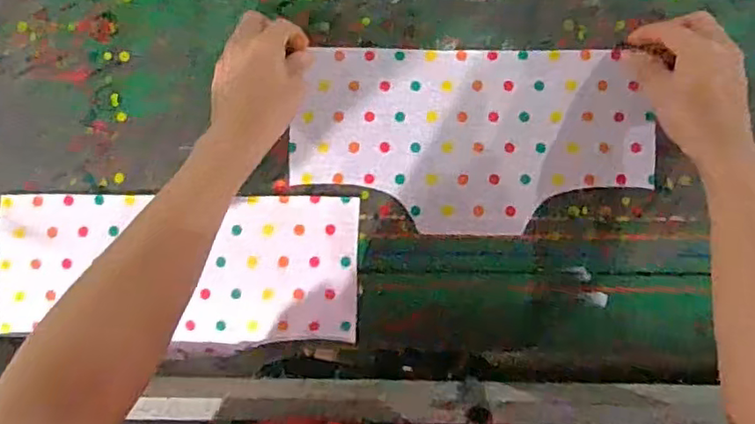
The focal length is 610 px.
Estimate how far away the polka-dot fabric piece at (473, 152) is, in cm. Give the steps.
Edge pixels: (289, 140), (656, 145)
Physical size ≈ 33.4 cm
Apparent size = √((656 - 289)² + (145 - 140)²) = 367 px
Distance from the camera = focal length · physical size / apparent size = 610 · 33.4 / 367 = 55.5 cm
